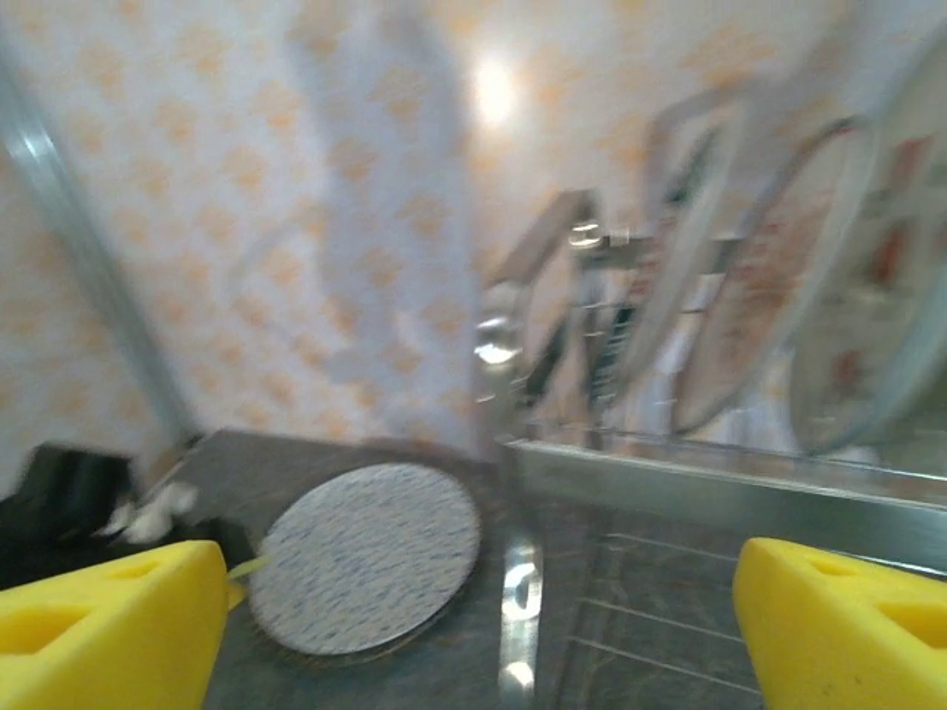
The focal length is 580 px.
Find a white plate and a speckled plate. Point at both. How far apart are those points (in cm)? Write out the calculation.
White plate: pixel (873, 339), depth ~ 24.3 cm
Speckled plate: pixel (373, 550), depth ~ 64.9 cm
Gap in the image plane ~ 36.8 cm
Depth gap = 64.9 - 24.3 = 40.6 cm
Total distance = sqrt(gap in the image plane**2 + depth gap**2) = sqrt(36.8**2 + 40.6**2) = 54.8 cm
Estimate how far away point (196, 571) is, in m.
0.084
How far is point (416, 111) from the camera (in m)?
0.551
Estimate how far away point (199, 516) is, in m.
0.766
